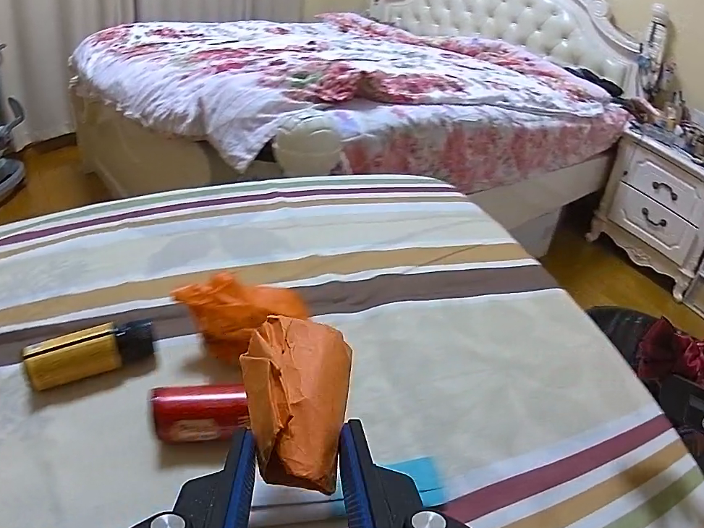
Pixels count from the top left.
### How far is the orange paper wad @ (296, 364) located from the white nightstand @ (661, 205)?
about 194 cm

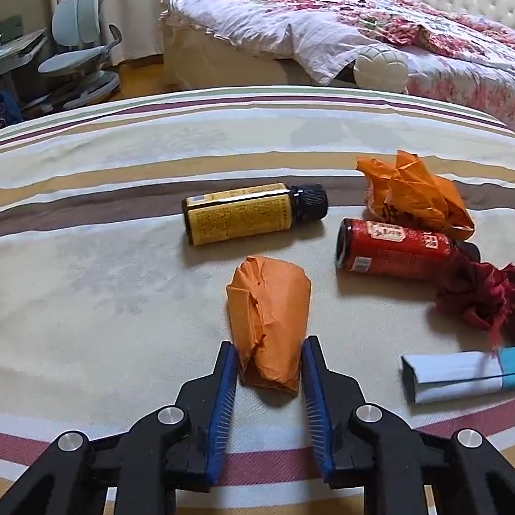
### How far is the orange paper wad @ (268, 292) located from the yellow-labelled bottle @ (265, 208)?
about 5 cm

